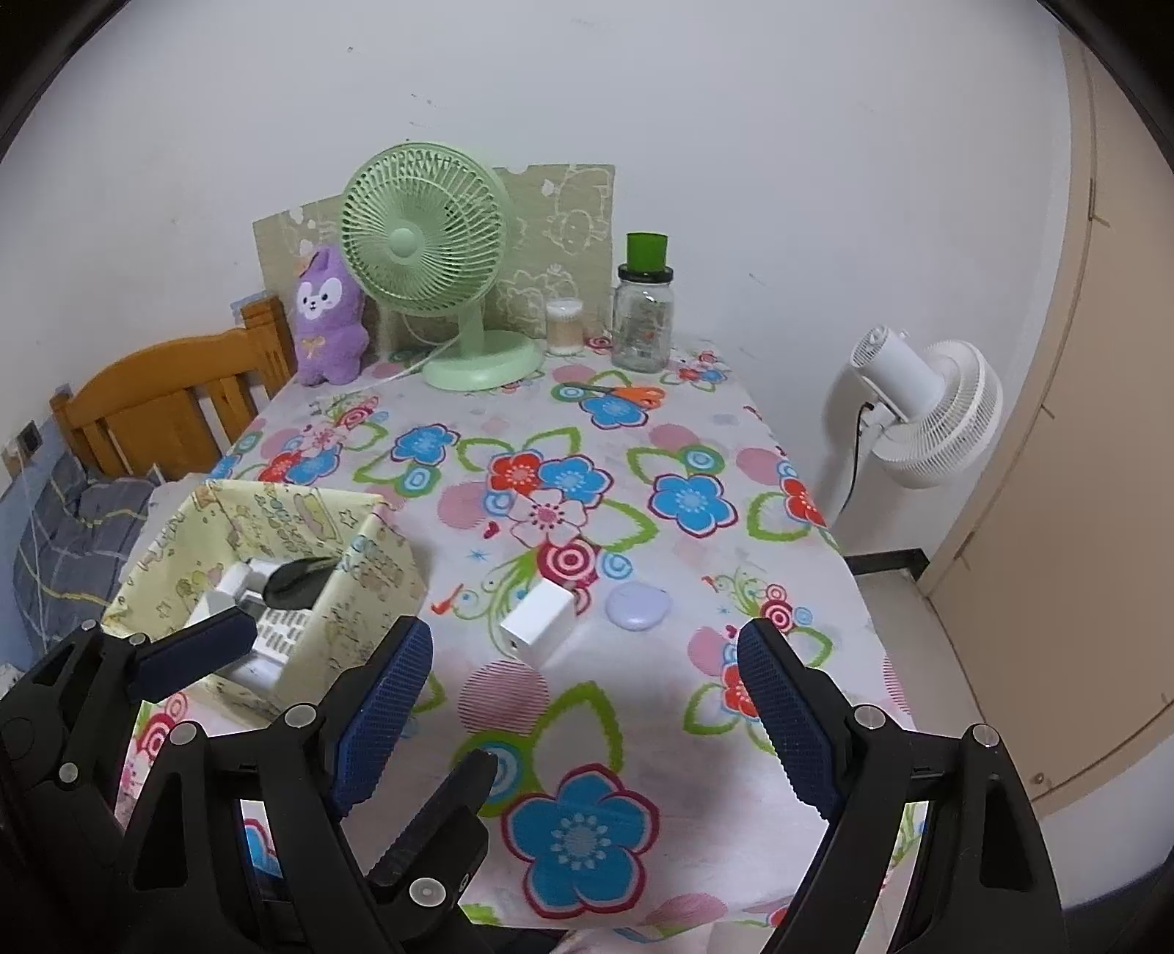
- farther target (the purple plush, the yellow fabric box): the purple plush
- width (the white charger block): 5.0 centimeters
- est. distance the green desk fan near 434,257 to the white charger block near 538,622: 38.3 centimeters
- camera proximity the white charger block vs the lilac oval case: the white charger block
- the green-lidded jar depth estimate: 53.8 centimeters
- depth of the small cotton swab tub: 61.7 centimeters
- the lilac oval case width: 4.4 centimeters
- distance camera to the green desk fan near 434,257: 40.9 centimeters
